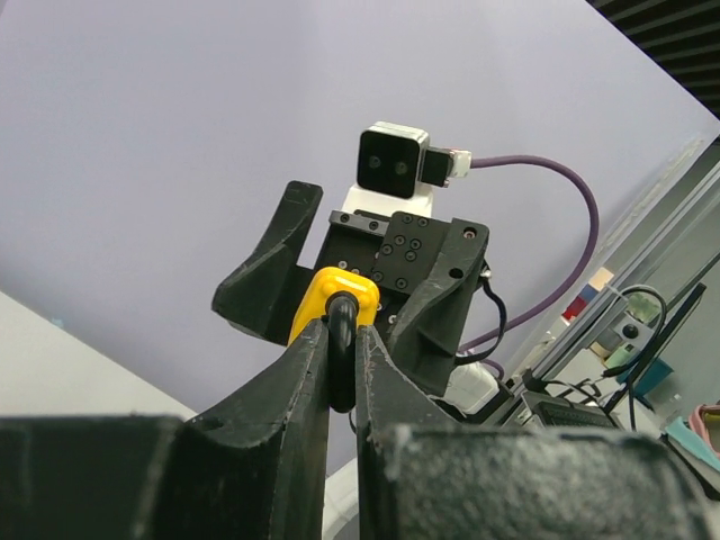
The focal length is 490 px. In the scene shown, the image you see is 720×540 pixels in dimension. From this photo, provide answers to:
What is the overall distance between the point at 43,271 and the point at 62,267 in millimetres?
38

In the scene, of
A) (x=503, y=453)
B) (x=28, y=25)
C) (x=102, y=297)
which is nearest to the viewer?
(x=503, y=453)

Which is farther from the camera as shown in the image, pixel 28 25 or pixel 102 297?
pixel 102 297

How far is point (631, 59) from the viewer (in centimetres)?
75.6

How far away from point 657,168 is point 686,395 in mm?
2498

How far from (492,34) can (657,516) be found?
832 mm

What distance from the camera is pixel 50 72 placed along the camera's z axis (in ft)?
2.527

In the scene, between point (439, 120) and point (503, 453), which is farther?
point (439, 120)

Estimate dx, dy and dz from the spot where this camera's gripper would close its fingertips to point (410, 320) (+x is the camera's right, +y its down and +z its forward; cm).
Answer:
(2.7, 0.3, 6.2)

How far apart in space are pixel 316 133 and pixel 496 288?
1.337ft

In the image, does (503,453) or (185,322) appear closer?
(503,453)

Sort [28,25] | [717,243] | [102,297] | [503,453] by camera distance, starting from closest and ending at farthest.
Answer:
[503,453], [28,25], [102,297], [717,243]

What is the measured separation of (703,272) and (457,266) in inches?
137.26

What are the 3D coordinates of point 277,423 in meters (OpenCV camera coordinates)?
(-0.012, 0.023, 0.073)

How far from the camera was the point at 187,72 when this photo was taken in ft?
2.512

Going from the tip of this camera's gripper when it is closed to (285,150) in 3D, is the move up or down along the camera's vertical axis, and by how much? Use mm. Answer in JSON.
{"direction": "up", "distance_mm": 214}

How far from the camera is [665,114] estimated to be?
778mm

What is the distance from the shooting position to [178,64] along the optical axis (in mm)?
763

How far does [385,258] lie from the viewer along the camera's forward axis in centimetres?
29.1

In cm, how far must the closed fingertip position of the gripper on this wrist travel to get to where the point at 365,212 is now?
17.8

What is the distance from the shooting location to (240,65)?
0.763 m

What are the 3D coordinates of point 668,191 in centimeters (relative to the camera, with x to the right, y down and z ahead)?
(51.5, -13.0, 80.7)

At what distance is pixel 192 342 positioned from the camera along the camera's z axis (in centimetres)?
89.5

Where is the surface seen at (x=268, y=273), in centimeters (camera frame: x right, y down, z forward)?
(-4.8, 0.2, 25.5)

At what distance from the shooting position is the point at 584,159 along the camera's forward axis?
799 millimetres

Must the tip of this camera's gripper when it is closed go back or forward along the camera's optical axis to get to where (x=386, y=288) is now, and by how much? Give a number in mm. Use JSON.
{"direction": "forward", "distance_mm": 136}

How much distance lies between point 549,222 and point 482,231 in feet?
2.014
